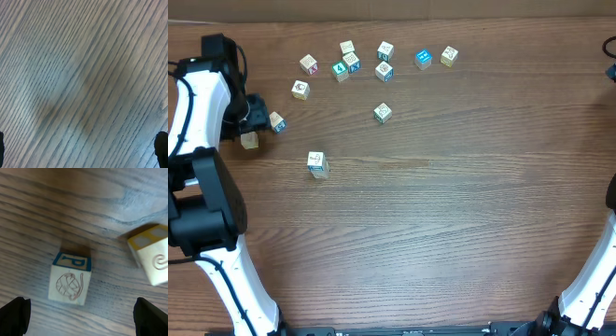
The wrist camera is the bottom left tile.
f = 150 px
The horizontal and vertical correction to target the yellow-topped cube located at <161, 256> is 56 mm right and 26 mm up.
To touch the ball drawing located at <70, 280>, the robot must shift its gripper 4 mm left, 5 mm up and 20 mm forward.
In the pointing direction, the distance still to close between the jaws and the yellow-topped cube located at <161, 256> is 17 mm.
